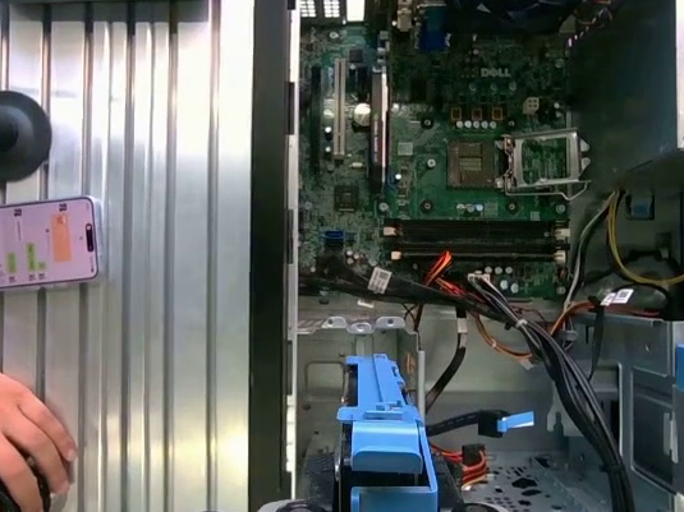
> Report the depth value at the slatted table at (x=159, y=349). If it isn't there, say N/A.
approximately 18.1 inches
> Estimate the distance that separates the spot at (x=228, y=429) and the phone at (x=19, y=243). If it isn't there, say N/A.
approximately 10.0 inches
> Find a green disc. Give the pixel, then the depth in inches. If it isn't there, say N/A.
N/A
> Measure the straight-line distance from the spot at (x=463, y=24) to the spot at (x=426, y=475).
approximately 15.1 inches
